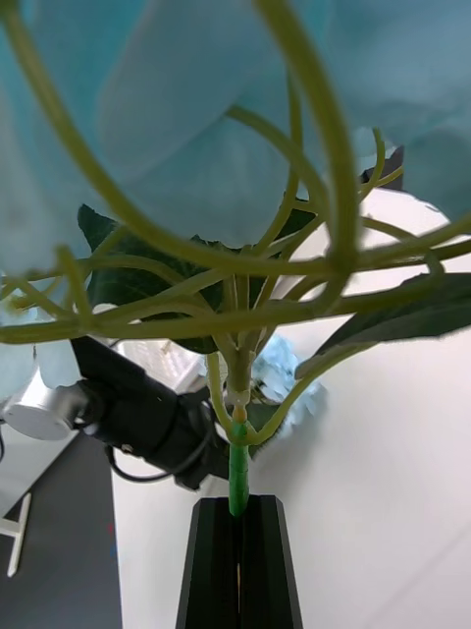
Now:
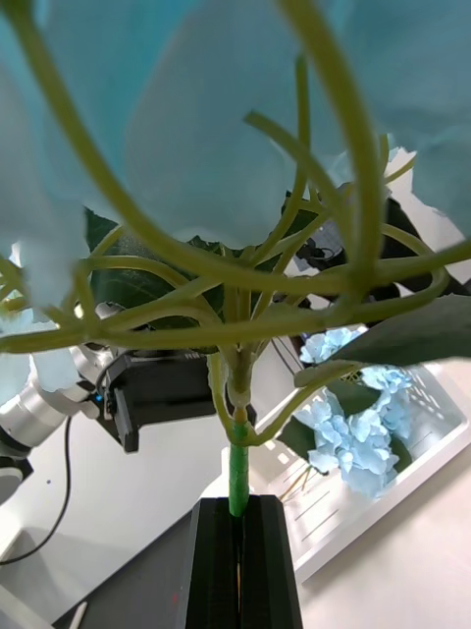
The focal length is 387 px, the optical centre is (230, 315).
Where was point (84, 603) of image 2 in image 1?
[28, 495]
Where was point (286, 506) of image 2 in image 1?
[172, 350]
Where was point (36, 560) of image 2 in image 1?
out of view
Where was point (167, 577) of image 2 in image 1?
[99, 452]
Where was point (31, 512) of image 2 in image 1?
out of view
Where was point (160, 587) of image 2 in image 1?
[95, 461]
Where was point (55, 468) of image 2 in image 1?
out of view
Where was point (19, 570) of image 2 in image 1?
out of view
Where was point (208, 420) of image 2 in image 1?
hidden
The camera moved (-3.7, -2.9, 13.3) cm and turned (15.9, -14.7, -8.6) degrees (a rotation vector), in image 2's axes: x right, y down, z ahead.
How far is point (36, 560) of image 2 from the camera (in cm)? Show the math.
In image 1: out of view, so can't triangulate
Depth ≈ 255.8 cm
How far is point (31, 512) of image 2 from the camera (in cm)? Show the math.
In image 1: out of view, so can't triangulate
Depth ≈ 249.8 cm
